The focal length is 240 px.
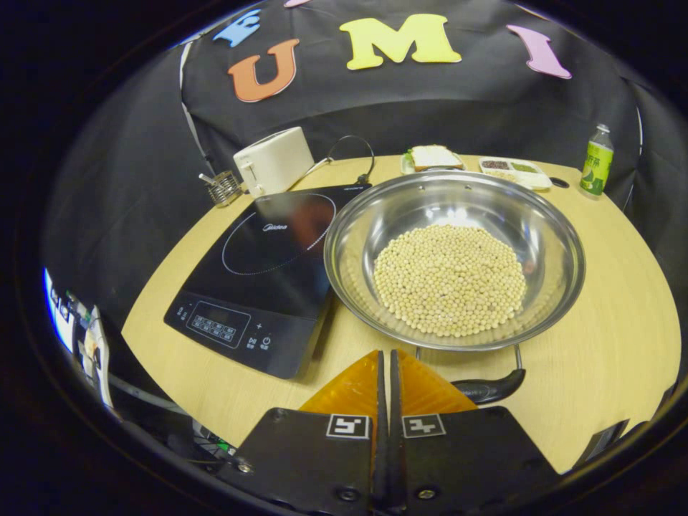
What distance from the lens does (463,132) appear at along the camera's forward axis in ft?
1.844

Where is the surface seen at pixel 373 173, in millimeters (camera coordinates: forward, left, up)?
(556, -68, 248)

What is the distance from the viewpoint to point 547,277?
173mm

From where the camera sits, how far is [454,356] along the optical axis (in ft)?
0.611

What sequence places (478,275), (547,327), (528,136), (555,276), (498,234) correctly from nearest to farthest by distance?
(547,327) < (555,276) < (478,275) < (498,234) < (528,136)

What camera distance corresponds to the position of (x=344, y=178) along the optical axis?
56.5 cm

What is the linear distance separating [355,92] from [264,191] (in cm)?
47.3

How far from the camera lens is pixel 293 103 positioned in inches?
24.91

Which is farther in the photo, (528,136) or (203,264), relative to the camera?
(528,136)

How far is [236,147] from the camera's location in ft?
2.608

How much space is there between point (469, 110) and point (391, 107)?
0.246 metres

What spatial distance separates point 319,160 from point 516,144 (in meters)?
0.704

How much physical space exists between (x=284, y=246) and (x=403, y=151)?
60.8 centimetres

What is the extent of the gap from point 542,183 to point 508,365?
0.442 m

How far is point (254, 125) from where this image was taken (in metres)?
0.710

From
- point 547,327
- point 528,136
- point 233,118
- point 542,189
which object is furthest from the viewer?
point 233,118

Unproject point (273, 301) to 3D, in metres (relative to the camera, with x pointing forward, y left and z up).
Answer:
(0.238, 0.077, -0.052)

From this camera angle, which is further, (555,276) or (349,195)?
(349,195)

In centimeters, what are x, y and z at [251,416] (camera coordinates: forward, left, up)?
(18.2, 11.3, -19.2)

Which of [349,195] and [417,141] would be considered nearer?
[349,195]

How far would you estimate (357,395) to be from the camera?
0.298ft

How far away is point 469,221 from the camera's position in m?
0.279

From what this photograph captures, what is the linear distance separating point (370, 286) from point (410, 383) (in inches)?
6.33
